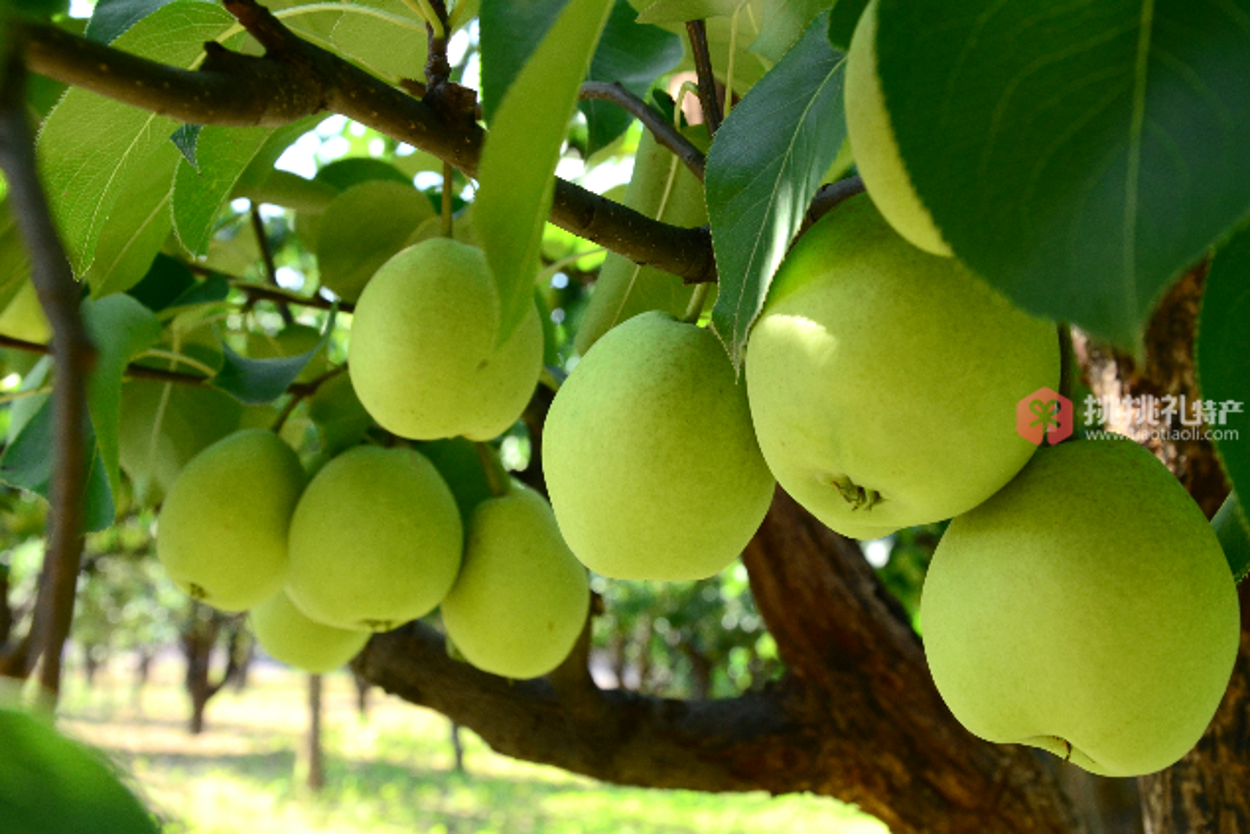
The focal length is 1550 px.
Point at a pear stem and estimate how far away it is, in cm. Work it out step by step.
Position in the image: (448, 202)
Edge pixels: (446, 235), (448, 162)
Size in pixels = sqrt((448 - 446)^2 + (235 - 162)^2) = 73 px
Actual size ≈ 2.8 cm
Distance = focal length * actual size / size in pixels = 1550 * 2.8 / 73 = 59.5 cm
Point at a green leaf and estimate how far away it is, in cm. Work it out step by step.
Position in the image: (769, 174)
Edge pixels: (734, 363), (821, 16)
Size in pixels = sqrt((821 - 734)^2 + (363 - 16)^2) = 358 px
Actual size ≈ 9.1 cm
Distance = focal length * actual size / size in pixels = 1550 * 9.1 / 358 = 39.4 cm
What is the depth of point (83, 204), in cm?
47.5
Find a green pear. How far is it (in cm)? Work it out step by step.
Position in the image: (890, 377)
Edge pixels: (819, 223), (953, 515)
Size in pixels = sqrt((953 - 819)^2 + (515 - 223)^2) = 321 px
Actual size ≈ 7.6 cm
Distance = focal length * actual size / size in pixels = 1550 * 7.6 / 321 = 36.7 cm
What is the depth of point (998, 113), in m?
0.31
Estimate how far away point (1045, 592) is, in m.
0.38
